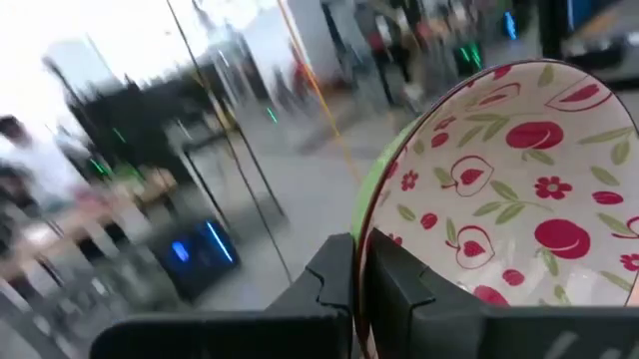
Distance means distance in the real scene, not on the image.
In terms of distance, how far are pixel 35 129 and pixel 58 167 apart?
0.346 meters

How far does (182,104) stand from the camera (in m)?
2.515

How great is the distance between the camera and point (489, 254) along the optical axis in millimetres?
144

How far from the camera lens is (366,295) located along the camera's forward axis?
9.0cm

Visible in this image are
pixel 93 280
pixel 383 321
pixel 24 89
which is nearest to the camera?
pixel 383 321

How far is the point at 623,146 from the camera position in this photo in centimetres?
12.6

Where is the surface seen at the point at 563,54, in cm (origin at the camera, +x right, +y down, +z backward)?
(63.0, -33.6, -83.3)

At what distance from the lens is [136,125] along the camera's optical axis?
2.466 m

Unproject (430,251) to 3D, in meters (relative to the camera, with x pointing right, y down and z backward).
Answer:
(0.047, 0.030, -0.139)

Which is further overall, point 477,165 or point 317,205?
point 317,205

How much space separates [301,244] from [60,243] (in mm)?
1554

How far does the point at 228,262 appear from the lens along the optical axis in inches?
95.69

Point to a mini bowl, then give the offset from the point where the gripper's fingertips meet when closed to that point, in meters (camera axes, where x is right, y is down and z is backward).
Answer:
(519, 189), offset (0.078, -0.016, -0.034)

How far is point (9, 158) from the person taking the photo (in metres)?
2.575

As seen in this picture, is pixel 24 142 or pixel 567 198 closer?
pixel 567 198

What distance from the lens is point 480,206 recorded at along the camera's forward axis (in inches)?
5.69

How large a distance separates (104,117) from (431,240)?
2.964 metres

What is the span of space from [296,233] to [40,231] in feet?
5.964
